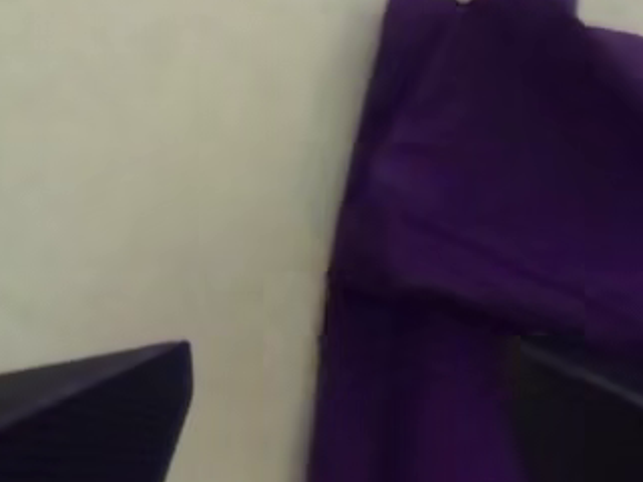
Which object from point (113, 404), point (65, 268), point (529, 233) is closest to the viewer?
point (113, 404)

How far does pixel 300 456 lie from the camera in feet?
0.672

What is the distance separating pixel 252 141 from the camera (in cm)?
21.5

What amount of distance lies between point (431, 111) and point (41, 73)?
0.127 metres

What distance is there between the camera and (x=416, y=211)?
0.219 metres

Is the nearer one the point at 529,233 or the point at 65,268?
the point at 65,268

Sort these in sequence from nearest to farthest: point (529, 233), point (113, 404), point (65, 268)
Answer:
point (113, 404) < point (65, 268) < point (529, 233)

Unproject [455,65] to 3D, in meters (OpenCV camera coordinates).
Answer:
(0.045, -0.059, 0.227)

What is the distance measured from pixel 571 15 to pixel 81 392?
0.751 feet

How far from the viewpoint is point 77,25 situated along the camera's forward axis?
207 millimetres

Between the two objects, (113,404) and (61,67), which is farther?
(61,67)

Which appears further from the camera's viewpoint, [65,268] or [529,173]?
[529,173]

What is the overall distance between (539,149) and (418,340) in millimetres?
78

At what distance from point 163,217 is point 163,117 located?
0.032 m

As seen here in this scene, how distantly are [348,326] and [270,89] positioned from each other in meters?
0.079

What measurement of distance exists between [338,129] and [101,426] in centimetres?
16.0

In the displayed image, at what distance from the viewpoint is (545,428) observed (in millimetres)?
90

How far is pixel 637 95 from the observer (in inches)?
9.01

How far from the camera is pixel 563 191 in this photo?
231 millimetres

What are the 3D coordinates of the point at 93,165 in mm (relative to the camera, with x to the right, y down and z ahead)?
(-70, -22, 203)

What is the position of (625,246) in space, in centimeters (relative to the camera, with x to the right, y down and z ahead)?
(10.9, 0.3, 23.2)

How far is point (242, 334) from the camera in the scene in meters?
0.207

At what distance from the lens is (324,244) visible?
0.707 feet
